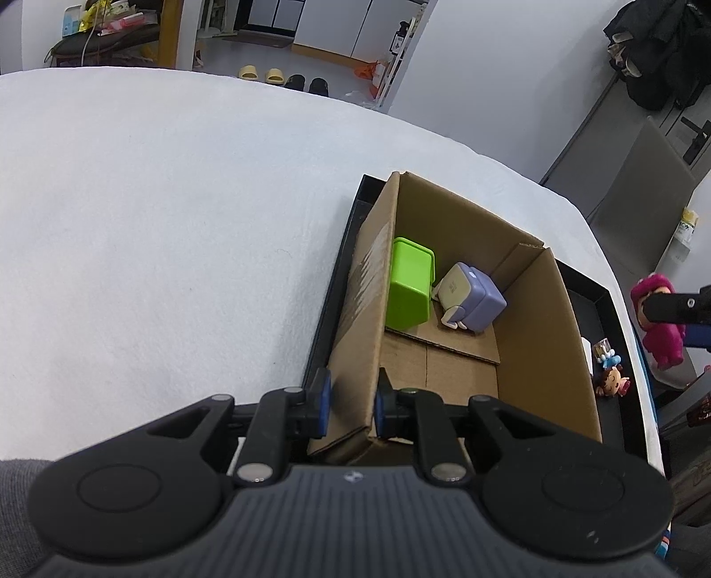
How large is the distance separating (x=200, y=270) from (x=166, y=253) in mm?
36

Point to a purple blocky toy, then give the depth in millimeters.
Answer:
(471, 303), 248 millimeters

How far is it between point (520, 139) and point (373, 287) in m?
1.575

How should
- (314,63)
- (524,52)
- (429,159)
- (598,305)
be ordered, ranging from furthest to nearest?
1. (314,63)
2. (524,52)
3. (429,159)
4. (598,305)

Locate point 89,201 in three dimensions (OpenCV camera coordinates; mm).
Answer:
(-259, -97, 242)

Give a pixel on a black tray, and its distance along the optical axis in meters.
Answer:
[596,289], 0.391 meters

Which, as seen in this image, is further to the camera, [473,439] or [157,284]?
[157,284]

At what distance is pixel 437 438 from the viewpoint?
7.3 cm

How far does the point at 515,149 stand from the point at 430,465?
5.516ft

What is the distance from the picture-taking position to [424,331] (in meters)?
0.258

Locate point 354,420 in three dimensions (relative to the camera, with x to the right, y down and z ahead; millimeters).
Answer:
(1, 45, 118)

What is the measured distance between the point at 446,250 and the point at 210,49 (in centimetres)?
246.6

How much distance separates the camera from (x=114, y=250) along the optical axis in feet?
0.731

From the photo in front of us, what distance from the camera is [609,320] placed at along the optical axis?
1.219 ft

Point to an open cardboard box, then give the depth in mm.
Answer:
(542,338), 219 mm

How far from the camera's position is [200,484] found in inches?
2.09

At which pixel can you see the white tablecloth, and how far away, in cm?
(156, 222), 25.3 cm

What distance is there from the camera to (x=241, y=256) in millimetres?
260

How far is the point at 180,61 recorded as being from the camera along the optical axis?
1142mm

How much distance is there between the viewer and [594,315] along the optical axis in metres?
0.388

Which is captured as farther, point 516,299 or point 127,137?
point 127,137

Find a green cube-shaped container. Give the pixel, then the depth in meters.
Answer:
(409, 285), 0.221 meters
